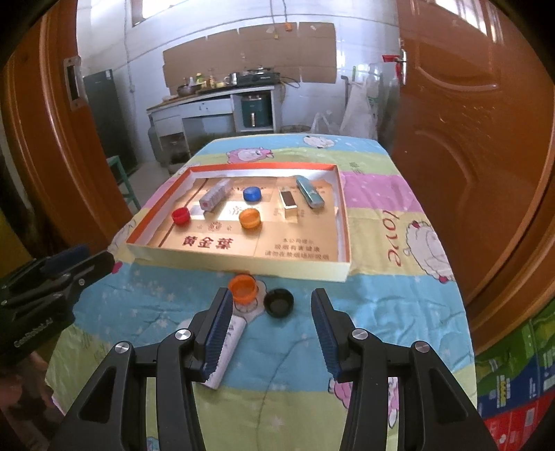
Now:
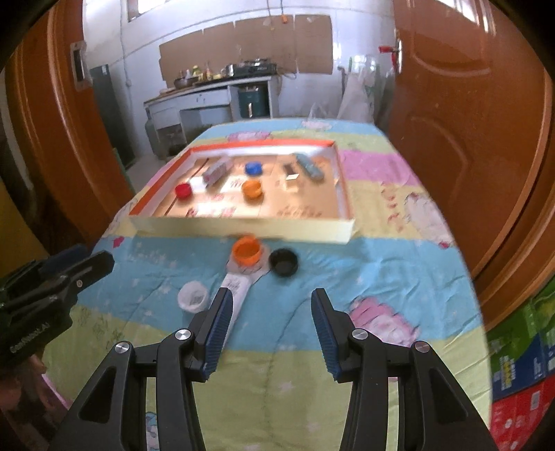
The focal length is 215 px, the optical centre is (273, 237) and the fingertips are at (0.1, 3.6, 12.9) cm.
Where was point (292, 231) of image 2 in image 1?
[288, 268]
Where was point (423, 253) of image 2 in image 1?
[421, 290]
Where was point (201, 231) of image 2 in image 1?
[197, 263]
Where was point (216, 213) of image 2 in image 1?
[213, 244]
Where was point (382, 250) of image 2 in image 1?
[379, 289]
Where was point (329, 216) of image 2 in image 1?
[327, 250]
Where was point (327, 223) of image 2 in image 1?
[324, 263]
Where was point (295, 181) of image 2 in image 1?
[294, 211]
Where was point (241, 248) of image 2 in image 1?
[237, 285]
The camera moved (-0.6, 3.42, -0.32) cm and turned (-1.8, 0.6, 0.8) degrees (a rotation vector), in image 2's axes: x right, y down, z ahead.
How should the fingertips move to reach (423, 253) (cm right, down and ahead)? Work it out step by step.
In image 1: (421, 290)
Lens distortion: too large to triangulate
Estimated depth: about 21.0 cm
Right of the camera: about 17.9 cm
Down from the camera: about 1.9 cm
From the fingertips = (right, down, depth) - fingertips = (17.9, 1.9, 21.0) - (0.1, 3.6, 12.9) = (17.8, -1.7, 8.1) cm
Is that point where the fingertips would close? no
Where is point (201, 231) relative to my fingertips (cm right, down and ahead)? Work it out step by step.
In image 1: (197, 263)
Lens distortion: too large to triangulate
Estimated depth: about 25.2 cm
Right of the camera: about -8.9 cm
Down from the camera: about -0.8 cm
From the fingertips = (right, down, depth) - fingertips = (-8.9, -0.8, 25.2) - (0.1, 3.6, 12.9) = (-9.0, -4.4, 12.3) cm
Is that point where the fingertips would close? no
